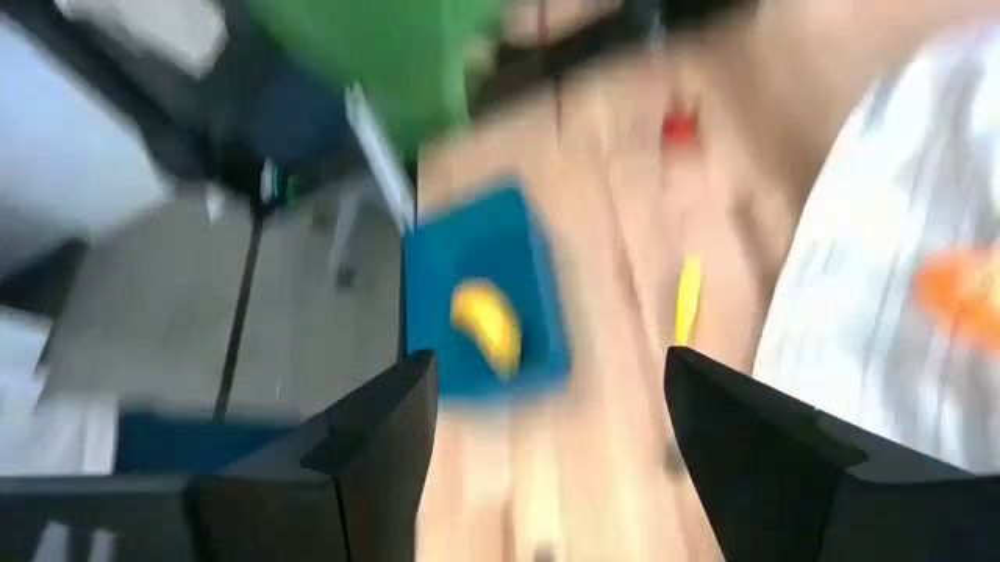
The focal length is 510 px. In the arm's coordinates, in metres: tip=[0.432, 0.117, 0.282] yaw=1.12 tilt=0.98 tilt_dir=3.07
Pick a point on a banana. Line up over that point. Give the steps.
Banana: at (485, 325)
Spot straight below the gripper: (738, 502)
Offset right in the image ~ -0.172 m
Offset up in the image ~ 0.148 m
Image right, in the arm's axes = (cos(yaw), sin(yaw)) = (cos(1.12), sin(1.12)) = (0.436, 0.900)
Image up, in the arm's axes = (-sin(yaw), cos(yaw)) = (-0.900, 0.436)
Move = offset right * image right + offset up * image up = -0.172 * (0.436, 0.900) + 0.148 * (-0.900, 0.436) = (-0.208, -0.090) m
New position = tip + move = (0.432, 0.117) + (-0.208, -0.090) = (0.224, 0.027) m
Distance to move = sqrt((-0.208)**2 + (-0.090)**2) = 0.227 m
Lined up to begin with (within 0.02 m)? 0.227 >= 0.02, so no
